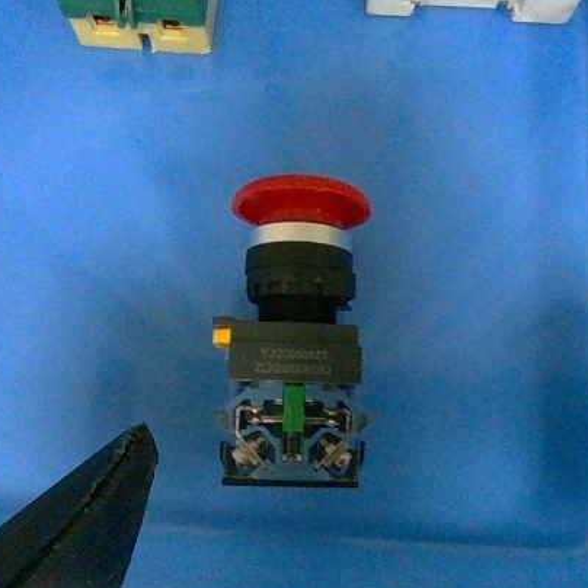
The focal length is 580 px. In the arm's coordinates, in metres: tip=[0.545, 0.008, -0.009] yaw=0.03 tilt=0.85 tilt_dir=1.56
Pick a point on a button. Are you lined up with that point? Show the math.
Button: at (296, 347)
Going straight down, the gripper lands at: (356, 450)
Error right in the image ≈ -0.015 m
Error up in the image ≈ 0.023 m
Image right, in the arm's axes = (cos(yaw), sin(yaw)) = (cos(0.03), sin(0.03)) = (1.000, 0.030)
Image up, in the arm's axes = (-sin(yaw), cos(yaw)) = (-0.030, 1.000)
Move = error right · image right + error up · image up = -0.015 · (1.000, 0.030) + 0.023 · (-0.030, 1.000) = (-0.016, 0.023) m
Target = tip + move = (0.545, 0.008) + (-0.016, 0.023) = (0.529, 0.031) m
Distance to move = √((-0.016)² + 0.023²) = 0.028 m
Lined up (within 0.02 m)? 0.028 ≥ 0.02, so no
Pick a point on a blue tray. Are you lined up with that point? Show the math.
Blue tray: at (10, 318)
Going straight down, the gripper lands at: (356, 450)
Error right in the image ≈ -0.100 m
Error up in the image ≈ 0.039 m
Image right, in the arm's axes = (cos(yaw), sin(yaw)) = (cos(0.03), sin(0.03)) = (1.000, 0.030)
Image up, in the arm's axes = (-sin(yaw), cos(yaw)) = (-0.030, 1.000)
Move = error right · image right + error up · image up = -0.100 · (1.000, 0.030) + 0.039 · (-0.030, 1.000) = (-0.101, 0.036) m
Target = tip + move = (0.545, 0.008) + (-0.101, 0.036) = (0.444, 0.044) m
Distance to move = √((-0.101)² + 0.036²) = 0.107 m
Lined up (within 0.02 m)? 0.107 ≥ 0.02, so no
